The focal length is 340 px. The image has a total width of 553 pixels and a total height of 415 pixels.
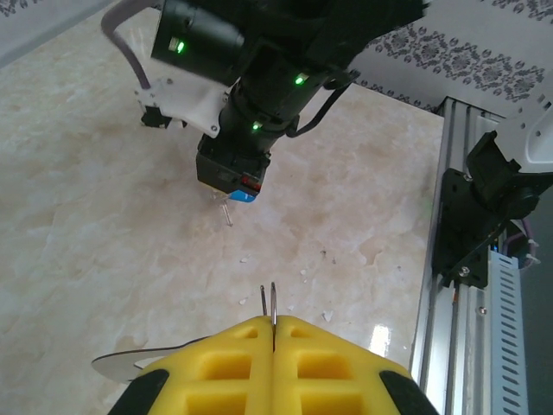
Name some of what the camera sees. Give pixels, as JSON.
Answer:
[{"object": "key", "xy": [243, 195]}]

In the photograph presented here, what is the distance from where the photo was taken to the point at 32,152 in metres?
0.45

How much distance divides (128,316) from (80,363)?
0.06m

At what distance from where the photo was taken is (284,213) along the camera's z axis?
0.46 m

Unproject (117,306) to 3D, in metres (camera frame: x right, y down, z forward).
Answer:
(-0.162, 0.102, 0.358)

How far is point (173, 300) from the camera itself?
37.1cm

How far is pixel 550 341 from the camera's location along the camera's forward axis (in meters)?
0.41

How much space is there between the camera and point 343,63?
21.6 centimetres

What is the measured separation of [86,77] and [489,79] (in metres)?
0.71

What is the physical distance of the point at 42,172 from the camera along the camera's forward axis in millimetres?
437

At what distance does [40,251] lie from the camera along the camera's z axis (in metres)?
0.38

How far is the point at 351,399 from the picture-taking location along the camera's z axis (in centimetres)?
6.0

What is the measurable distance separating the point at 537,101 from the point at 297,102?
0.25m

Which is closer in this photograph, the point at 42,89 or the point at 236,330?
the point at 236,330

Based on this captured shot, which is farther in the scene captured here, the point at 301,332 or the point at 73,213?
the point at 73,213

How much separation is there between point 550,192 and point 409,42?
36.1 cm

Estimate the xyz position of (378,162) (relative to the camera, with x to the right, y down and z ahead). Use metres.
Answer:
(0.172, -0.077, 0.543)
